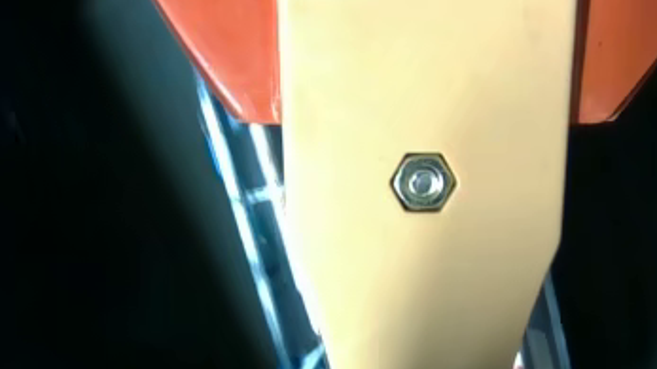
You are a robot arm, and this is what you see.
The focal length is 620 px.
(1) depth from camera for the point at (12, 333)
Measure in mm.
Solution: I'd say 140 mm.
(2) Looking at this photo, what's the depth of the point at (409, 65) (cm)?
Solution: It's roughly 7.2 cm from the lens.
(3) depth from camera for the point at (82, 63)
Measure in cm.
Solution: It's roughly 16.9 cm from the lens.
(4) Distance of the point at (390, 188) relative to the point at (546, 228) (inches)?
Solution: Looks like 0.7 in.
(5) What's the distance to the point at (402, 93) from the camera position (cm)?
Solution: I'd say 7.2 cm.
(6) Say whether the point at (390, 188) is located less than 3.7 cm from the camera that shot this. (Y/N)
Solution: N
